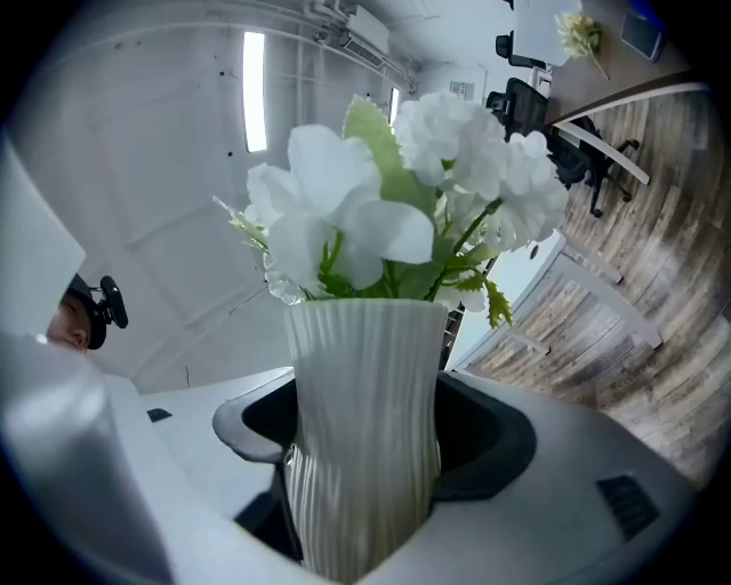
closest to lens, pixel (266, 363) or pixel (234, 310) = pixel (234, 310)
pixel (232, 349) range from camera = 2.84 m
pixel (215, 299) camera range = 2.32 m
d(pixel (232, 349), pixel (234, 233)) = 2.27 m
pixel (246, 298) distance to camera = 2.76 m
